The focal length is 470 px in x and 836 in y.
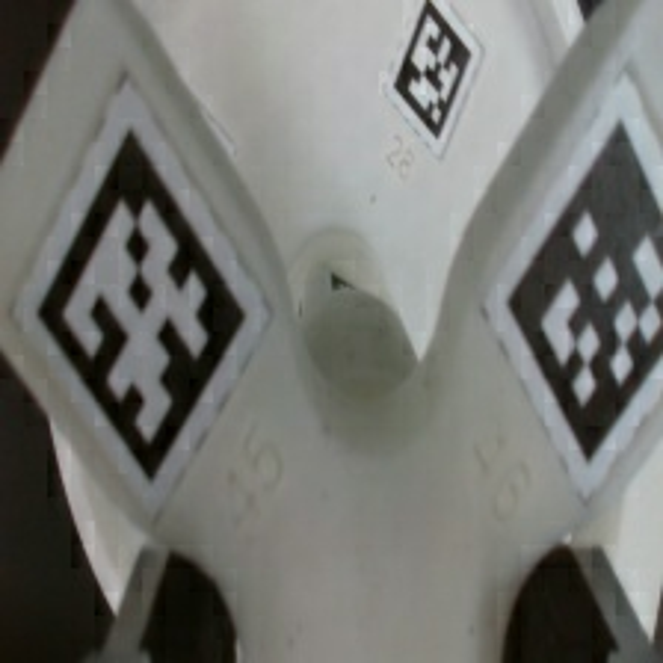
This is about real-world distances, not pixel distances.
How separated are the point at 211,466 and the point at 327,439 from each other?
0.02 metres

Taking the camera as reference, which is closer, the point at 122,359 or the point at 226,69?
the point at 122,359

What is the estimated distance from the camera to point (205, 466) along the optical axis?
0.07m

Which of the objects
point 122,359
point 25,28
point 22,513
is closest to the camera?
point 122,359

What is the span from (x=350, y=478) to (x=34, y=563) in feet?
0.57

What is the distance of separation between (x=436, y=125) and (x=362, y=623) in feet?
0.40

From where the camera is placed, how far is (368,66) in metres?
0.17

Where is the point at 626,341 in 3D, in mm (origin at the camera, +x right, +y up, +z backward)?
(39, -1, -63)

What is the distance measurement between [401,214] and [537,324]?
0.373ft

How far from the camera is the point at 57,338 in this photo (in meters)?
0.06

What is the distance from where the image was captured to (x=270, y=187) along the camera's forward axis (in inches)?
6.66

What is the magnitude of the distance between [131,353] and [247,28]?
114 mm

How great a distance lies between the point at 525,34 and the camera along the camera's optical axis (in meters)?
0.17

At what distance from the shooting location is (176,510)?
0.07 meters

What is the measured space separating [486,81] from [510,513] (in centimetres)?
12.3

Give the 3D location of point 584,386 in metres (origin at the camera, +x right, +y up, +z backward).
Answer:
(0.034, -0.005, -0.065)

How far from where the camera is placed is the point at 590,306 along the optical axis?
0.204ft

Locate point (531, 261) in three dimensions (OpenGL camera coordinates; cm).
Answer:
(2.5, 0.5, -6.1)

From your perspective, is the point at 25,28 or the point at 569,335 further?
the point at 25,28

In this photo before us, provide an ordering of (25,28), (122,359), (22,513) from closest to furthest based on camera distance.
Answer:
(122,359) → (25,28) → (22,513)

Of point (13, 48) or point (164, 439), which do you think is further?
point (13, 48)

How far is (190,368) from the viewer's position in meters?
0.06

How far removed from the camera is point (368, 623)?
72mm
